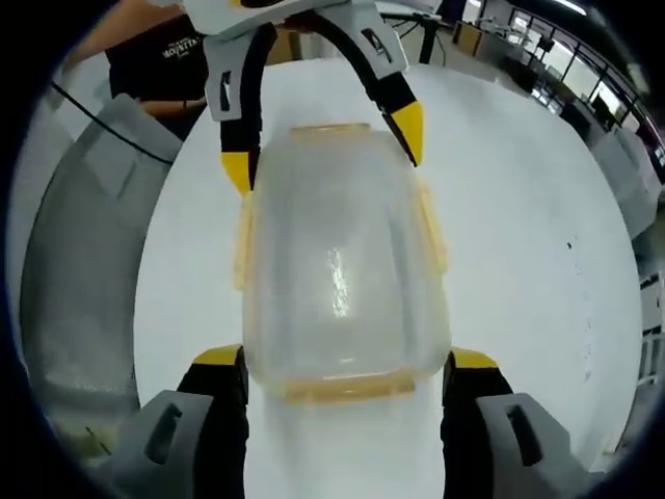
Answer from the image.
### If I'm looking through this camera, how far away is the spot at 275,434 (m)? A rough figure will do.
0.13 metres

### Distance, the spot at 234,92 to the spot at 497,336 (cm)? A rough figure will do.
28 centimetres

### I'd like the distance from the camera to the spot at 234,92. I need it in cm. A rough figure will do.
10 centimetres

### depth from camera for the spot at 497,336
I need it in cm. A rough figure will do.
16 centimetres

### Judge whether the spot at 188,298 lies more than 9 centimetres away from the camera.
yep

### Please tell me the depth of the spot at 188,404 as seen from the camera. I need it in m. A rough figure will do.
0.05 metres

